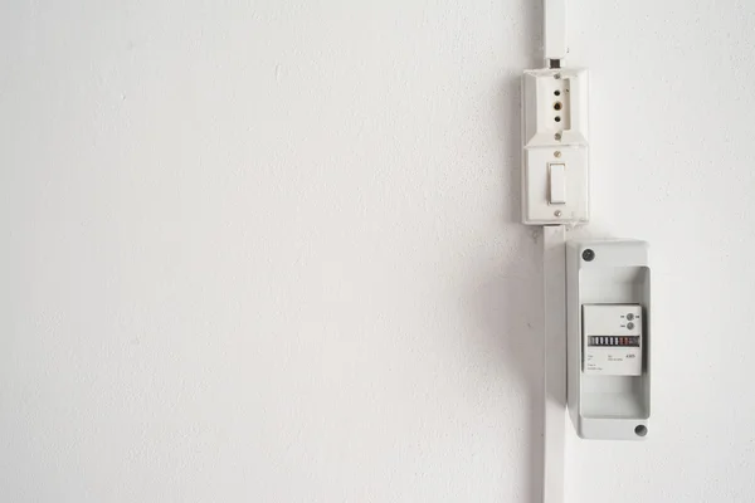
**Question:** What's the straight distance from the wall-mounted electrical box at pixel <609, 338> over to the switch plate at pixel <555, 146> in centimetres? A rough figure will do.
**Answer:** approximately 14 cm

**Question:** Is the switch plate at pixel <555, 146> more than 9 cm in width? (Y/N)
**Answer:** N

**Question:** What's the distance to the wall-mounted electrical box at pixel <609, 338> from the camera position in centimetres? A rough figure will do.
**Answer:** approximately 39 cm

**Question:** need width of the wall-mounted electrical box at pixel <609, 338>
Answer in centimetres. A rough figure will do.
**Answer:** approximately 5 cm

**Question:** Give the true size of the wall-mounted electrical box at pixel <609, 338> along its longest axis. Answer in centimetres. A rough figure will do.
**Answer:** approximately 13 cm

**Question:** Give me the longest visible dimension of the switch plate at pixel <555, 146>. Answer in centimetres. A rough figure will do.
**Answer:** approximately 11 cm

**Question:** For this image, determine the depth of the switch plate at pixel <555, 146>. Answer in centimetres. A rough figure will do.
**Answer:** approximately 42 cm

